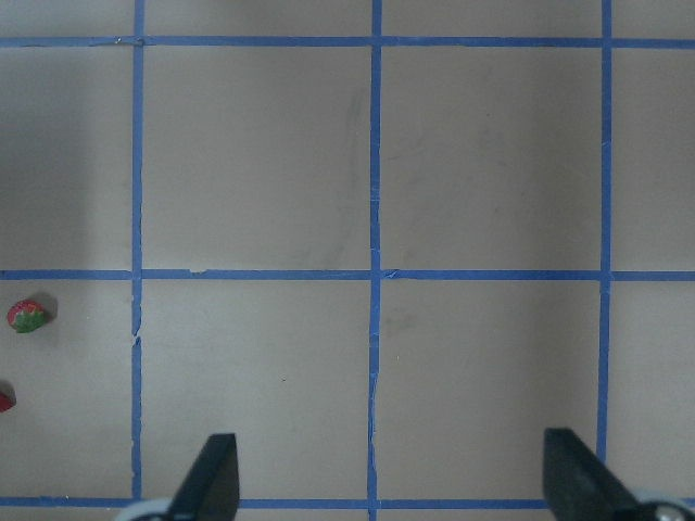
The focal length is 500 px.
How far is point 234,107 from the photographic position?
1.676 feet

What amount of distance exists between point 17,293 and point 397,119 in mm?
427

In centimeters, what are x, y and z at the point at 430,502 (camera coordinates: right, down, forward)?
(8.5, 24.9, 52.2)

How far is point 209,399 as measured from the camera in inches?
20.40

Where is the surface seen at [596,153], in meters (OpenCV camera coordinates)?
(0.253, -0.111, 0.514)

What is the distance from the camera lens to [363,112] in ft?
1.679

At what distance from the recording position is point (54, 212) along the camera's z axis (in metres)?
0.512

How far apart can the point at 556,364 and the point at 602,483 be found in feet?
1.437

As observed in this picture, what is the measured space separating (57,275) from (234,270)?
0.181 meters

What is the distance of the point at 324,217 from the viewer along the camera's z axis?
514 millimetres

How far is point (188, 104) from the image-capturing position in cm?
51.0

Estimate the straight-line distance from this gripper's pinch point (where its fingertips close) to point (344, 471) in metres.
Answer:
0.394

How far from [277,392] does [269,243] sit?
0.153 metres

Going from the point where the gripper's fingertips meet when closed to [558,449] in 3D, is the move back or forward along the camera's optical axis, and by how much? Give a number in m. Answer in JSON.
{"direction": "back", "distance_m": 0.026}

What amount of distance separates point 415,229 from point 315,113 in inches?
6.13

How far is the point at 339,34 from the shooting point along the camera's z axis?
0.510 metres

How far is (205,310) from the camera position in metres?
0.516

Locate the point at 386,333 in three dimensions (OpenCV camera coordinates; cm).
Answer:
(3.8, 7.4, 51.8)

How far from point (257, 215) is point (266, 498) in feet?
0.961

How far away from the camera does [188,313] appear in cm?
51.6

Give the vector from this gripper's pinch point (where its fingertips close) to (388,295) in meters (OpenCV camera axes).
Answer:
(0.028, -0.023, 0.356)

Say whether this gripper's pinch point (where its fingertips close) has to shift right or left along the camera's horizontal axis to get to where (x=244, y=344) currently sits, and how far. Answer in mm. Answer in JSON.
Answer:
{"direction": "left", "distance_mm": 119}
